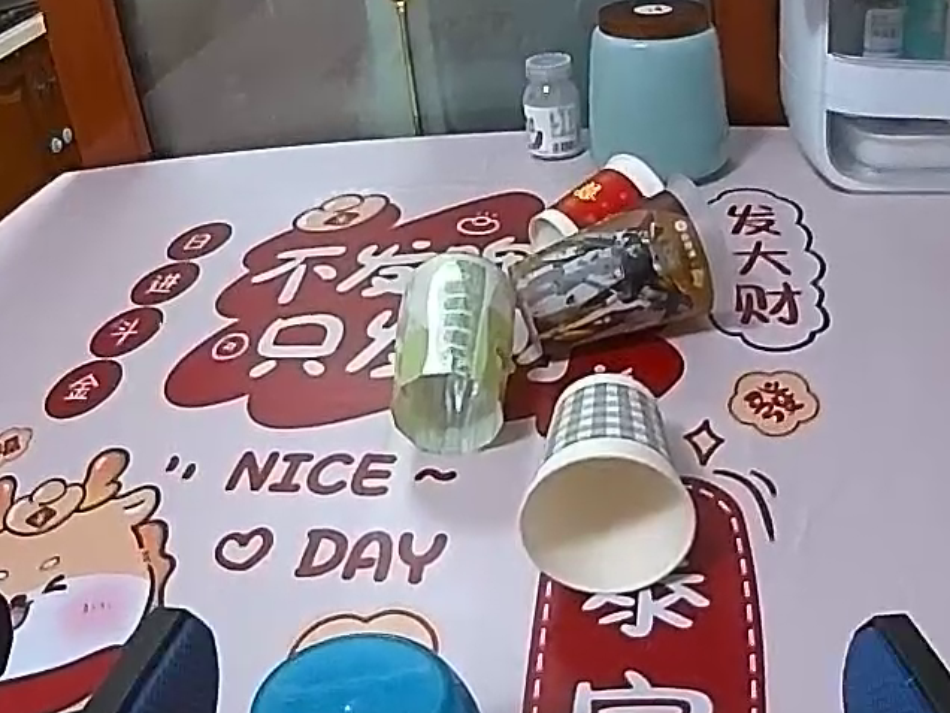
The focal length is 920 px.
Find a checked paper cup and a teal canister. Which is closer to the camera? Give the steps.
Checked paper cup: at (608, 477), depth ≈ 37.3 cm
Teal canister: at (654, 96), depth ≈ 66.9 cm
Depths: 37.3 < 66.9
Closer: checked paper cup
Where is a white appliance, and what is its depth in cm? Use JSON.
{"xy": [946, 96], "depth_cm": 60.8}
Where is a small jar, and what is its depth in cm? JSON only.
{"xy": [553, 103], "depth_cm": 75.6}
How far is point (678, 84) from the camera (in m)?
0.665
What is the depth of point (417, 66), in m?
0.879
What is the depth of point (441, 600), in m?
0.402
